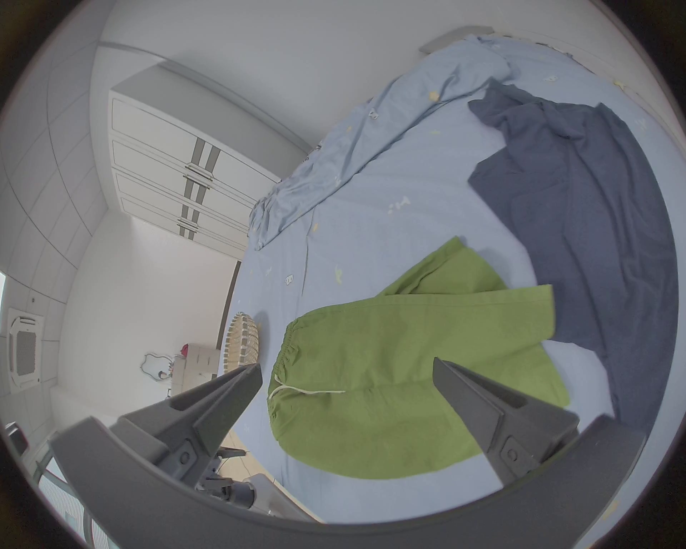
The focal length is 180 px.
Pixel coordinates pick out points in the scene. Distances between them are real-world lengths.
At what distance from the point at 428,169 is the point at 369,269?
245 mm

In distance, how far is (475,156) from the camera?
26.0 cm

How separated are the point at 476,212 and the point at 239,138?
1.438 m

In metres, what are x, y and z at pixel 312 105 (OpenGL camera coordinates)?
(-0.222, 1.276, -1.082)

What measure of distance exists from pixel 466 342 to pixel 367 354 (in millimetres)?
139

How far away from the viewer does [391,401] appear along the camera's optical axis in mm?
232

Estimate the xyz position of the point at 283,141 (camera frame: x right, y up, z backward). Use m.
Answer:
(-0.484, 1.094, -1.282)

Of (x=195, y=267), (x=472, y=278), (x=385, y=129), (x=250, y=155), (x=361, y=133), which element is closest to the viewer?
(x=472, y=278)

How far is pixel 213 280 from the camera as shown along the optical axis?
2896mm

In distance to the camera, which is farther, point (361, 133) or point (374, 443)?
point (361, 133)

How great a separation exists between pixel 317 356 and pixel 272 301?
0.373m

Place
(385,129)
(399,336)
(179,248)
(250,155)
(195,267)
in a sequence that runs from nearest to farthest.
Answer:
(399,336), (385,129), (250,155), (179,248), (195,267)

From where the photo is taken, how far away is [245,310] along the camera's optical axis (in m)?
0.847

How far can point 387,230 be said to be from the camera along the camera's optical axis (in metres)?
0.362

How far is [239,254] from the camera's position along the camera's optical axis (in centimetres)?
216.7

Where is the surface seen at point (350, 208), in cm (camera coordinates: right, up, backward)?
(2.3, 17.9, -48.3)

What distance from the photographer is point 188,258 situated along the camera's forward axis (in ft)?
8.415

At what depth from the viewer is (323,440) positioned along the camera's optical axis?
0.256 meters

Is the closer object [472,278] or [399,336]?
[472,278]

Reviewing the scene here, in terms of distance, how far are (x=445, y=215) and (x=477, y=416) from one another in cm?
30.1

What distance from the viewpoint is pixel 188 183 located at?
3.693 ft

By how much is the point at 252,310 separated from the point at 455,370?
846mm

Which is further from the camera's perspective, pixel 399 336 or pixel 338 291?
pixel 338 291
